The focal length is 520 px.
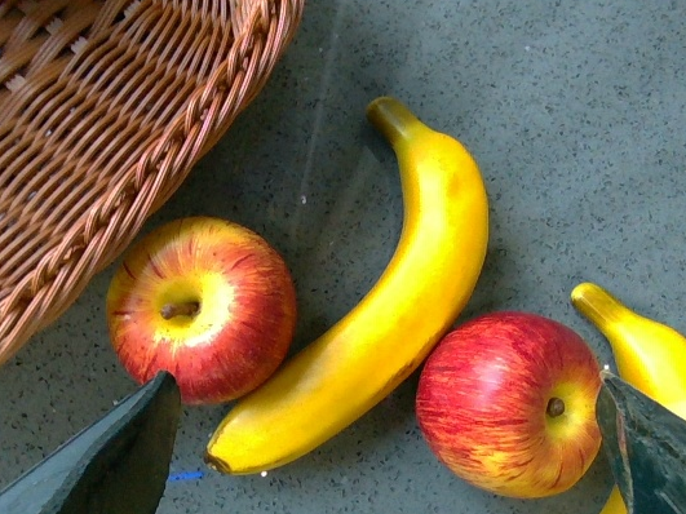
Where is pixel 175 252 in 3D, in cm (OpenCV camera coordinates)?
(-6.1, -0.2, 18.8)

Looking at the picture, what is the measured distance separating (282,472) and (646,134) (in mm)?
278

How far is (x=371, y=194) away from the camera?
0.273 metres

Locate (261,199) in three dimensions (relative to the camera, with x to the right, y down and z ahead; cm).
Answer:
(-4.1, -2.9, 26.4)

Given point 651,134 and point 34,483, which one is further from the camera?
point 651,134

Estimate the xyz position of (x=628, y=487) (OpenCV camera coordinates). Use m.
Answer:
(0.050, 0.040, 0.088)

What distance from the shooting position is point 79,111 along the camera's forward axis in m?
0.245

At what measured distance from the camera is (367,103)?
0.285 metres

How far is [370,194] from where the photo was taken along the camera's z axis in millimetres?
272

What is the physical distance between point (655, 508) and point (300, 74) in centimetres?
25.7

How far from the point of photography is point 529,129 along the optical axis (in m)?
0.296

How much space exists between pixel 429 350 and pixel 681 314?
0.159 m

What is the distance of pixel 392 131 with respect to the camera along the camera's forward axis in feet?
0.869

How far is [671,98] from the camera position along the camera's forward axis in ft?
1.033

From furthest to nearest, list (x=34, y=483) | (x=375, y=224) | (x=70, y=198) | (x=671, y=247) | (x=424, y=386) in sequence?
(x=671, y=247)
(x=375, y=224)
(x=70, y=198)
(x=424, y=386)
(x=34, y=483)

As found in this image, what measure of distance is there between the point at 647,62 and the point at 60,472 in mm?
368

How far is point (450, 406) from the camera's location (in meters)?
0.195

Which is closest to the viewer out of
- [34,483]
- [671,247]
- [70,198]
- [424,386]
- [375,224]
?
[34,483]

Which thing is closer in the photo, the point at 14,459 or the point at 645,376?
the point at 14,459

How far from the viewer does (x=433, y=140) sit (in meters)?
0.255

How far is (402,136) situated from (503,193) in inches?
2.65

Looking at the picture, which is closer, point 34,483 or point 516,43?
point 34,483

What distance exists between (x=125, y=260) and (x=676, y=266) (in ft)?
0.934
